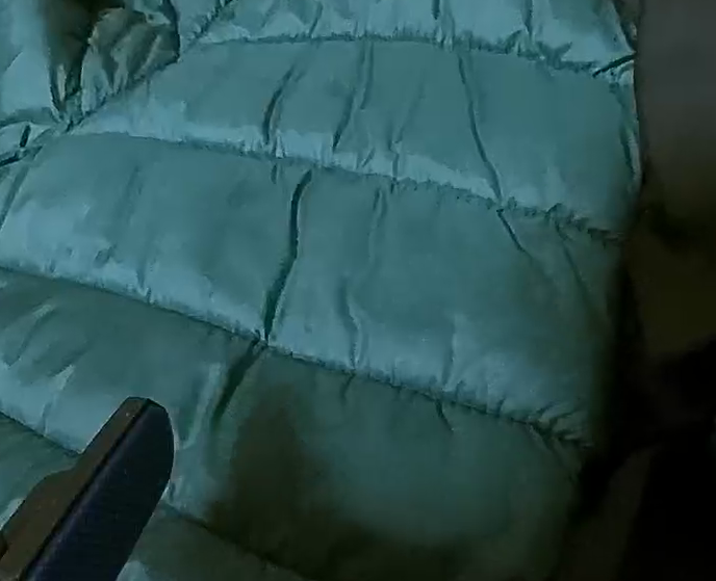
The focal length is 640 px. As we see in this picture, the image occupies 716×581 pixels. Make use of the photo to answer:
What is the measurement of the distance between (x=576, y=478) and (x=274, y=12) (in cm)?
17.2

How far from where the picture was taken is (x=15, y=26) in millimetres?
207

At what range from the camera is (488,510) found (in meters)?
0.120

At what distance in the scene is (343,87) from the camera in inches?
7.06

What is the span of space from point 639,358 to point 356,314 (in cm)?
6.5

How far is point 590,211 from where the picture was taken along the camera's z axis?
14.6 centimetres

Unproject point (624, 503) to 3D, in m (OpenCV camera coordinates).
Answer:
(0.050, 0.042, 0.111)

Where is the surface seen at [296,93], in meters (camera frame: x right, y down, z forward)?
(-0.019, -0.058, 0.183)

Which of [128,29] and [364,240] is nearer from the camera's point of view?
[364,240]

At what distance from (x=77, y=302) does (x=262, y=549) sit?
0.298ft

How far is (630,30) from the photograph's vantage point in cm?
15.6

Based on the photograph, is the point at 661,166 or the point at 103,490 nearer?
the point at 103,490

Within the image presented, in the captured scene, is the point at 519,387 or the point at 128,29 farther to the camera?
the point at 128,29

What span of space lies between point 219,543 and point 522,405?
0.072 m

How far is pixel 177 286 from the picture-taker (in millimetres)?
167

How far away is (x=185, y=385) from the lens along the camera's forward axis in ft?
0.498

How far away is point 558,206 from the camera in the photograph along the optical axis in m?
0.148
